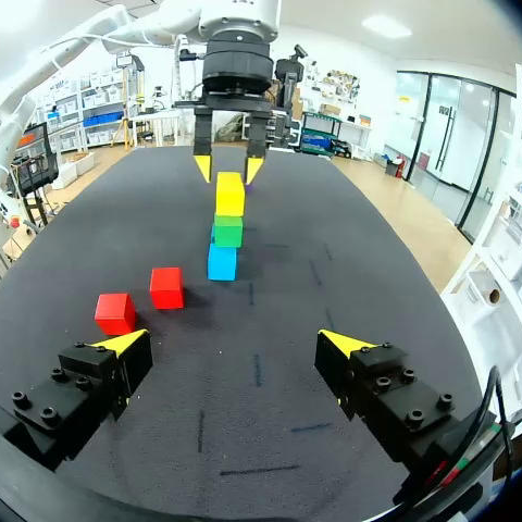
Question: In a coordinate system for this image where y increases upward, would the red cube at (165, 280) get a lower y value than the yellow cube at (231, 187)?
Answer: Yes.

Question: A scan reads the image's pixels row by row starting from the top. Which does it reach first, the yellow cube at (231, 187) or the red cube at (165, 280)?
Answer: The yellow cube.

